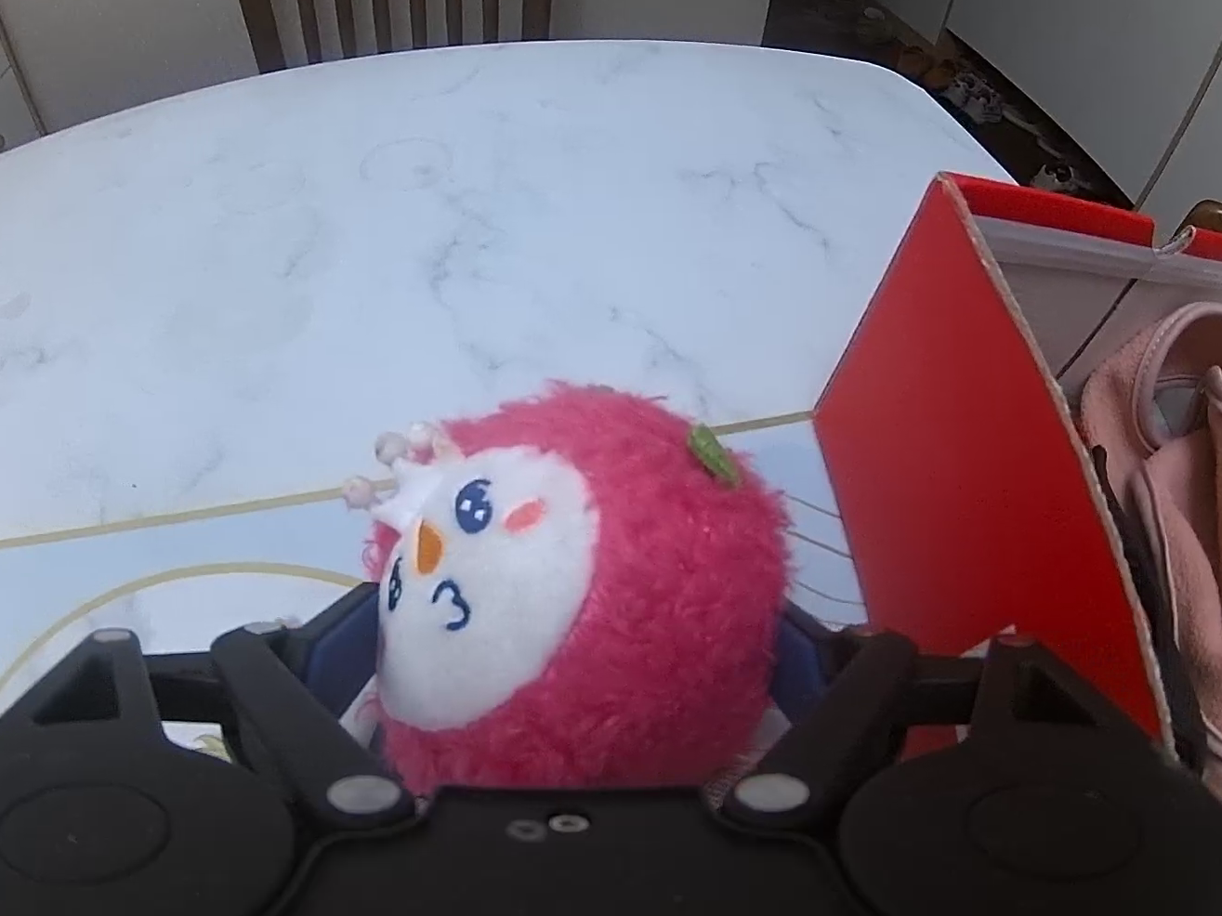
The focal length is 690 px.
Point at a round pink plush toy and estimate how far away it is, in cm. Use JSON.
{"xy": [583, 578], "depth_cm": 11.2}
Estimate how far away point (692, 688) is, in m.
0.112
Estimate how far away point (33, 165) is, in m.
0.314
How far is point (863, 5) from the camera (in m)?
2.081
